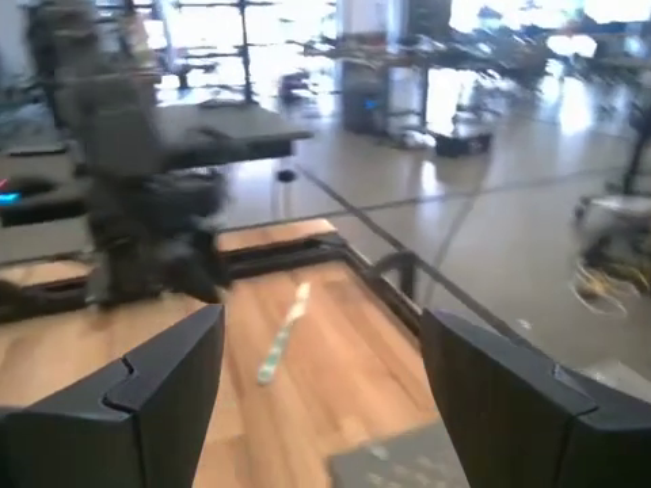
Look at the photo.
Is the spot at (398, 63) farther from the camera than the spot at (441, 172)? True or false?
true
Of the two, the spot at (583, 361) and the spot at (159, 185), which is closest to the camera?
the spot at (159, 185)
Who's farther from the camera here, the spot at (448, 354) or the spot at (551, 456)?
the spot at (448, 354)
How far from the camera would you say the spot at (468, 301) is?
2.17m
